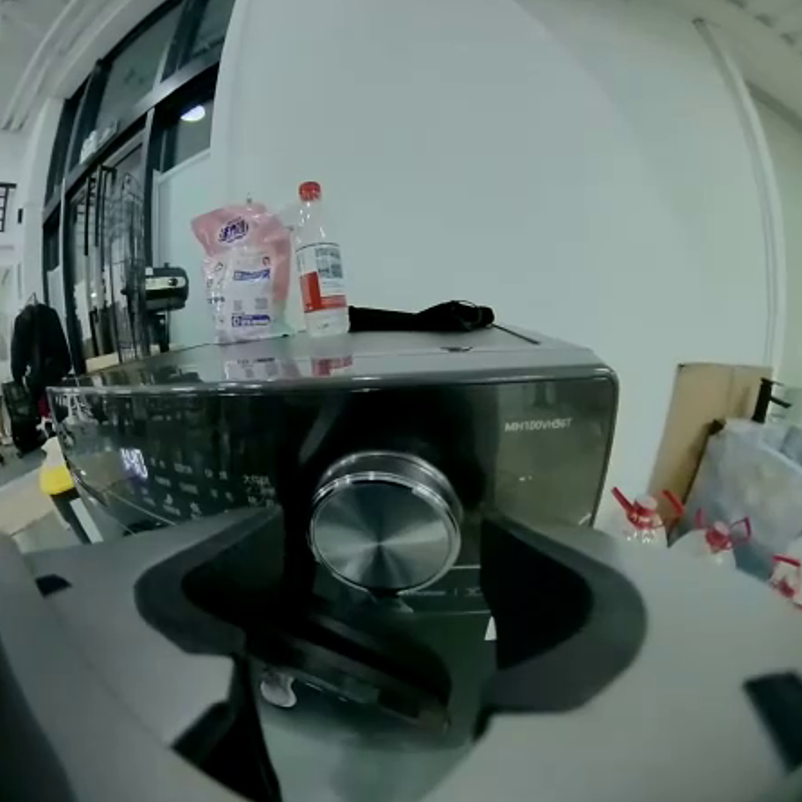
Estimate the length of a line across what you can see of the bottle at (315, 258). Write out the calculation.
Physical size ≈ 6.1 cm
Opposite edges: (296, 261), (341, 255)
Size in pixels = √((341 − 296)² + (261 − 255)²) = 45 px
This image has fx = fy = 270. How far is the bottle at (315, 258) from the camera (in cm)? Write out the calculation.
Distance = focal length × physical size ÷ size in pixels = 270 × 6.1 ÷ 45 = 36.6 cm
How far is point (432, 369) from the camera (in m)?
0.104
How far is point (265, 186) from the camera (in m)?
0.812
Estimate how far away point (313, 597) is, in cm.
11.5
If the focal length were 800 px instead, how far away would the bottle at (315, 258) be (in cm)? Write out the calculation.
Distance = focal length × physical size ÷ size in pixels = 800 × 6.1 ÷ 45 = 108.4 cm
